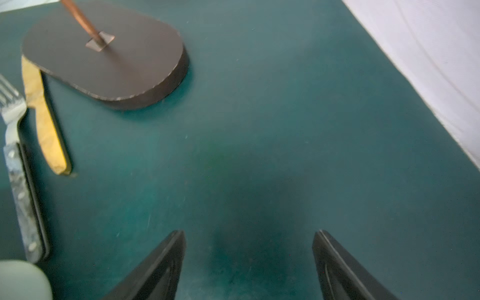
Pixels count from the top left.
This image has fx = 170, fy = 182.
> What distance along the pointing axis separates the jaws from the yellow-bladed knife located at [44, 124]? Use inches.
Roughly 4.3 in
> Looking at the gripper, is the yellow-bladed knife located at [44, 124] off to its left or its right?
Left
